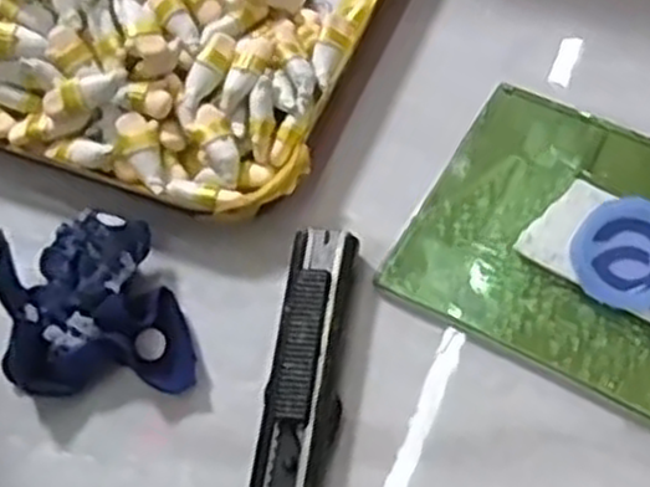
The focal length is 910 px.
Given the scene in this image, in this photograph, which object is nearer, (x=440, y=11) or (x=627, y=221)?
(x=627, y=221)

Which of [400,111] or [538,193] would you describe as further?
[400,111]

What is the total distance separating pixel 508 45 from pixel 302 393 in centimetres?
10.9

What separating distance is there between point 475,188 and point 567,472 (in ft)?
0.238

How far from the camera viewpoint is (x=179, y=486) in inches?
8.57

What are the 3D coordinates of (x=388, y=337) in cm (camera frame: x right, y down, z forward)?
(1.5, 2.3, 22.1)

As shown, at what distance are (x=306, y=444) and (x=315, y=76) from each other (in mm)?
91

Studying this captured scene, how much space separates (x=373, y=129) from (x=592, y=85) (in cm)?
5.9

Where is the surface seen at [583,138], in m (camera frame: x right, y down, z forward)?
(0.066, -0.027, 0.226)

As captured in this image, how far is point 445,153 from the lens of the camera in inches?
9.38

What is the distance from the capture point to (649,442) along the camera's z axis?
20.1 centimetres

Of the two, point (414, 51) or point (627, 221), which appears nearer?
point (627, 221)

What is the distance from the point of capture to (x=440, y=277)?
0.219 metres

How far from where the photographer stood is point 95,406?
0.750 ft

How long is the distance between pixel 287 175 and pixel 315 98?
2.3 cm

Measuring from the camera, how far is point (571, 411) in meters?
0.207

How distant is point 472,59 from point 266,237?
7.4 cm

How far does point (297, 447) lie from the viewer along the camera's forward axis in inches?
8.22

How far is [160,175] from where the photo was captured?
9.36 inches

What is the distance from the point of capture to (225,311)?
9.12 inches

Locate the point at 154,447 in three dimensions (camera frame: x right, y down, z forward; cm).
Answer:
(-3.9, 4.8, 22.2)
